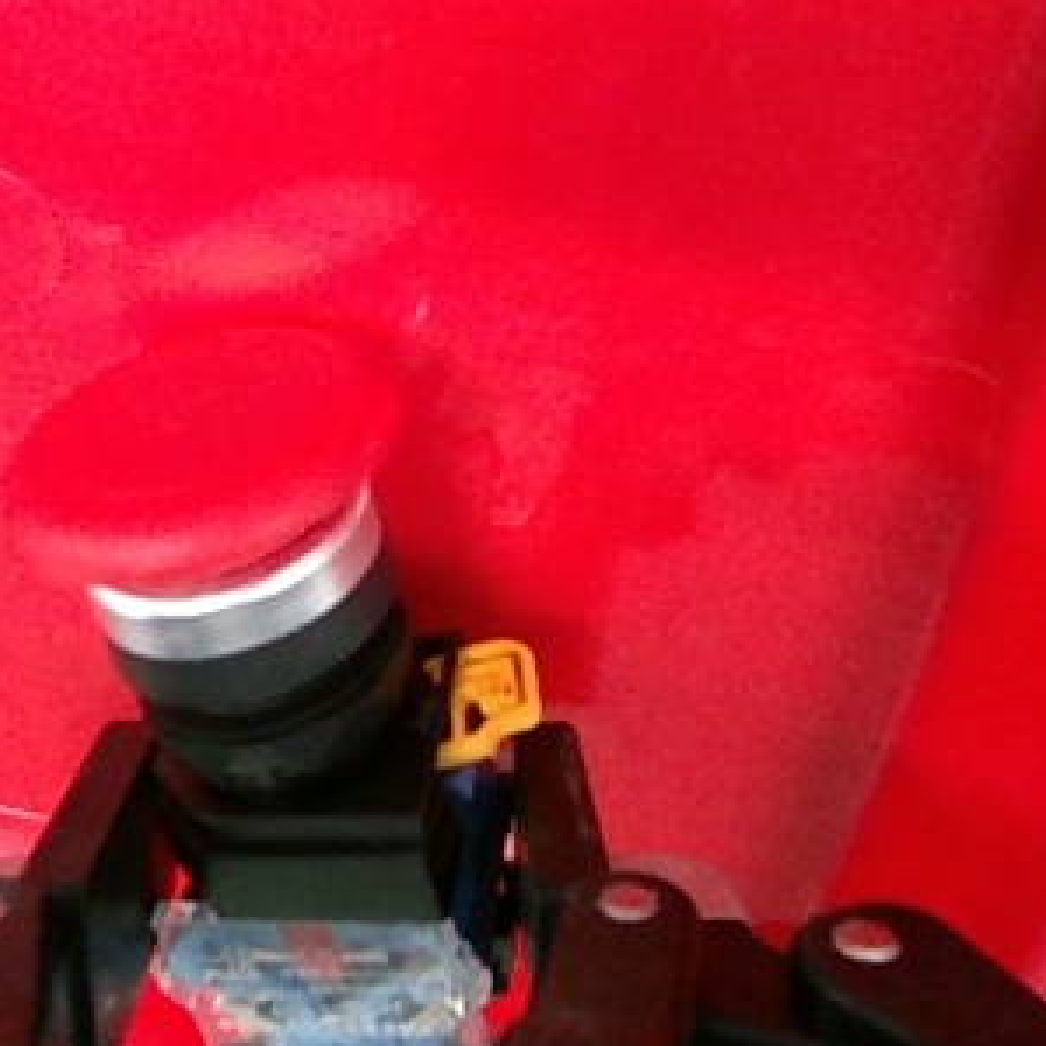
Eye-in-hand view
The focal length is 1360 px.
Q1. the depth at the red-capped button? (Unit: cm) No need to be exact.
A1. Around 12 cm.

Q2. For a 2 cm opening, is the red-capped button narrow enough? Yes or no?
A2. No.

